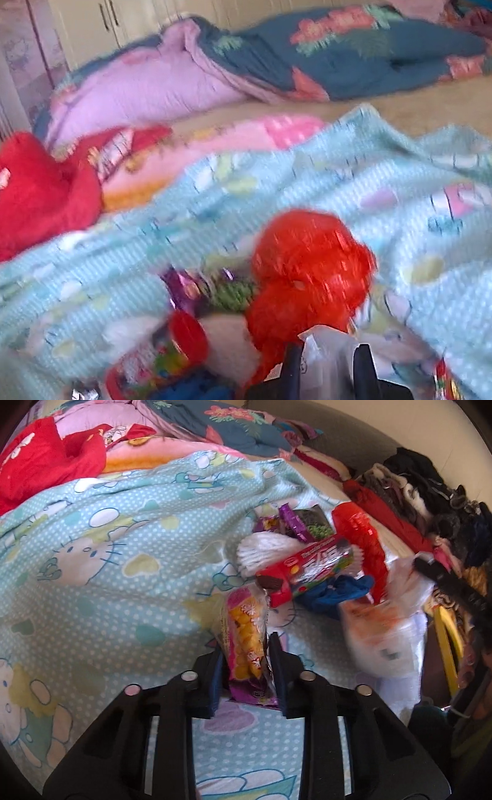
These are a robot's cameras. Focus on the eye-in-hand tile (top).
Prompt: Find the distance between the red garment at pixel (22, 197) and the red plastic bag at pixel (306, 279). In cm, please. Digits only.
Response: 55.1

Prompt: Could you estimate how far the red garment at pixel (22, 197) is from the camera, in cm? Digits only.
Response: 53.5

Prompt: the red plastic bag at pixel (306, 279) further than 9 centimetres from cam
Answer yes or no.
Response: Yes

